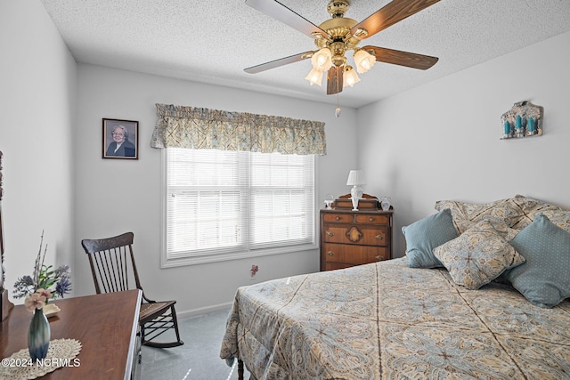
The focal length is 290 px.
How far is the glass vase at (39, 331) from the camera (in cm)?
95.3
